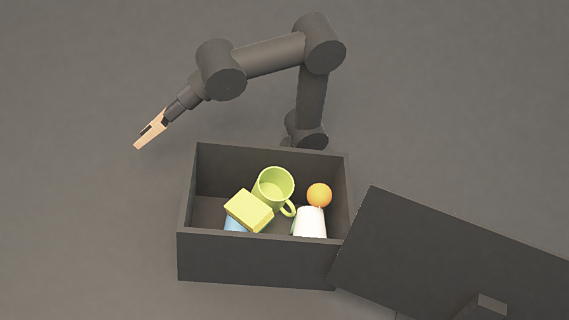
Input: What's the 3D distance the sponge @ (249, 211) to the mug @ (275, 189)? (Unit: feet)
Output: 0.5
Input: What's the depth to the sponge @ (249, 211)? (Unit: feet)
Output: 3.5
Input: What is the depth value of the mug @ (275, 189)? (Unit: feet)
Output: 4.0
Input: Camera distance of the surface at (256, 198)? (Unit: feet)
Output: 3.6
Input: Camera-to-surface at (568, 120) range? (Unit: feet)
Output: 5.8
Input: Work out how far the surface at (510, 42) is from the camera's viewpoint. (Unit: feet)
Output: 6.7
